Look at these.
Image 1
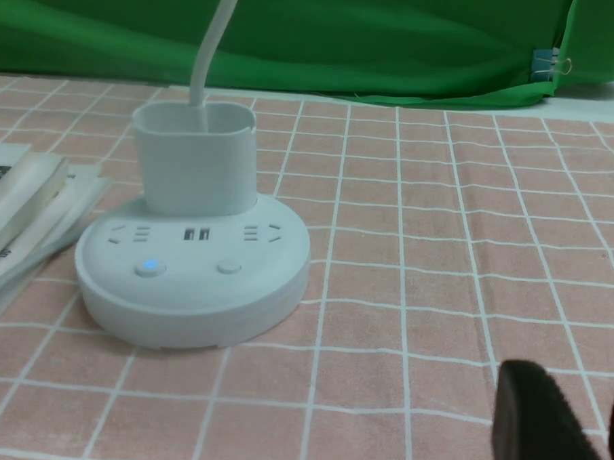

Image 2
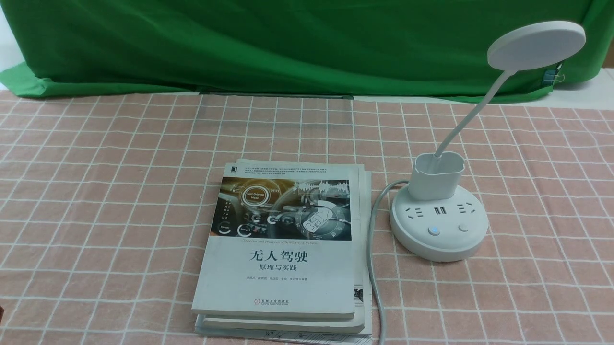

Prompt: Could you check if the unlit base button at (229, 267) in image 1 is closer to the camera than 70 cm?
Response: Yep.

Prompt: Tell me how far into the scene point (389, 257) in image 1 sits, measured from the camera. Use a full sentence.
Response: The estimated depth of point (389, 257) in image 1 from the camera is 39.6 cm.

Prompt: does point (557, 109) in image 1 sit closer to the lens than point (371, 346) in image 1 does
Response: Nope.

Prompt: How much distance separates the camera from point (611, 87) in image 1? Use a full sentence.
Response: The camera's distance to point (611, 87) in image 1 comes out to 65.7 cm.

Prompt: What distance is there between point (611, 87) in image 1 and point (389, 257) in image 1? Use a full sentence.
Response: Going straight from point (611, 87) in image 1 to point (389, 257) in image 1 covers 41.9 cm.

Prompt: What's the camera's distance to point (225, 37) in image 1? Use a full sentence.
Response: Point (225, 37) in image 1 sits 59.7 cm from the camera.

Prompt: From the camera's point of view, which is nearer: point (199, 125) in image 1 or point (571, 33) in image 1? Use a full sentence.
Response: Of point (199, 125) in image 1 and point (571, 33) in image 1, the one in front from the camera's view is point (199, 125) in image 1.

